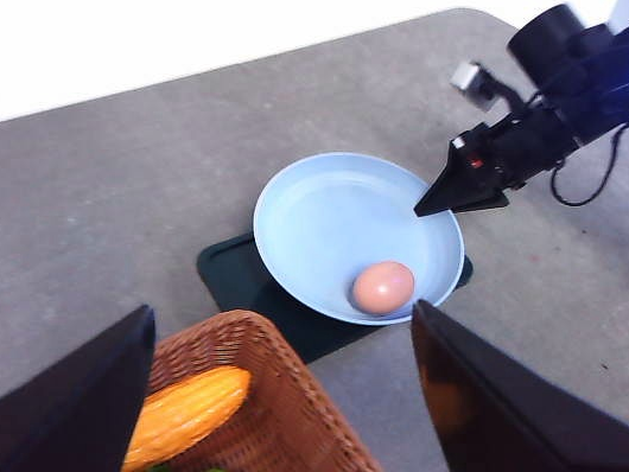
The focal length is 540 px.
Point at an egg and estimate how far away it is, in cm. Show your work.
Location: (383, 287)
Edges: (353, 288), (413, 288)
Span in pixels = 413 - 353 = 60 px
True span ~ 5.8 cm
Depth = focal length * true span / span in pixels = 540 * 5.8 / 60 = 52.2 cm
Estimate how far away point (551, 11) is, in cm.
48.4
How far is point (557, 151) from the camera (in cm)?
48.1
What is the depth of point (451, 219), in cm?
57.8
